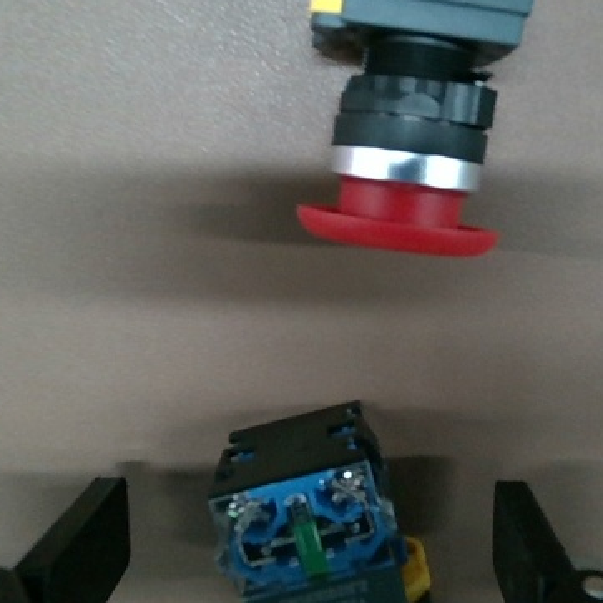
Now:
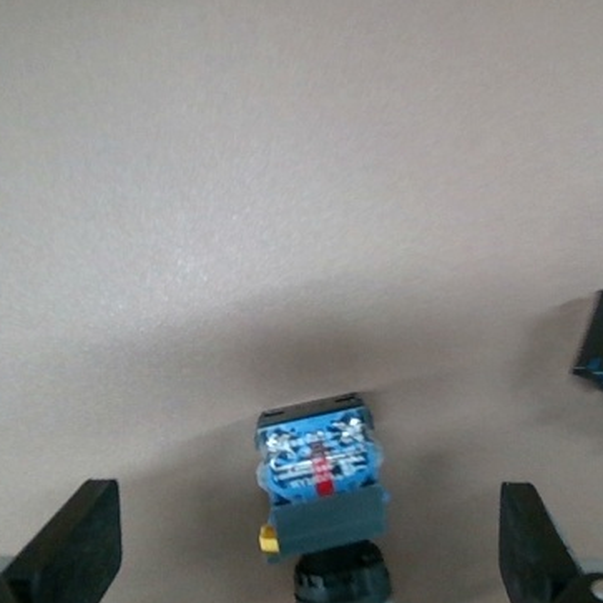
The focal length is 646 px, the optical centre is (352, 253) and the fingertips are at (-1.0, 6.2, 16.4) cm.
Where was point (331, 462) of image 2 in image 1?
out of view
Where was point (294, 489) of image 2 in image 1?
out of view
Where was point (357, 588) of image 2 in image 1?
[442, 111]
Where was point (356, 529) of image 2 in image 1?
[479, 10]
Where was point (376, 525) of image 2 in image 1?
[512, 16]
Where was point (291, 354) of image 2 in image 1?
out of view
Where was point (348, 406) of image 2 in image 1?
out of view
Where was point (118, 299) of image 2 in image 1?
out of view
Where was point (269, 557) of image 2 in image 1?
[321, 21]
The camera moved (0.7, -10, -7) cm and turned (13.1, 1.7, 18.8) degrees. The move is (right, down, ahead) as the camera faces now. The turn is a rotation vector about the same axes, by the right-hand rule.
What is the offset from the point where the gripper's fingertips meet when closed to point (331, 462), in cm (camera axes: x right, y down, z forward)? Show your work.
Same point in image 1: out of view, so can't triangulate
Estimated depth ≈ 18.9 cm
Right of the camera = (x − centre x) × depth ÷ focal length = (331 − 352) × 18.9 ÷ 646 = -0.6 cm
Down from the camera = (y − centre y) × depth ÷ focal length = (462 − 253) × 18.9 ÷ 646 = 6.1 cm
From the fingertips = (right, down, depth) − fingertips = (-0.6, 6.1, 18.9) − (-1.0, 6.2, 16.4) = (0.4, -0.1, 2.5) cm
Between the fingers? no
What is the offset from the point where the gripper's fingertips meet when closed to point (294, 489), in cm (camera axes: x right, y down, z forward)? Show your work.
Same point in image 1: out of view, so can't triangulate
Estimated depth ≈ 18.8 cm
Right of the camera = (x − centre x) × depth ÷ focal length = (294 − 352) × 18.8 ÷ 646 = -1.7 cm
Down from the camera = (y − centre y) × depth ÷ focal length = (489 − 253) × 18.8 ÷ 646 = 6.9 cm
From the fingertips = (right, down, depth) − fingertips = (-1.7, 6.9, 18.8) − (-1.0, 6.2, 16.4) = (-0.7, 0.7, 2.4) cm
Between the fingers? no
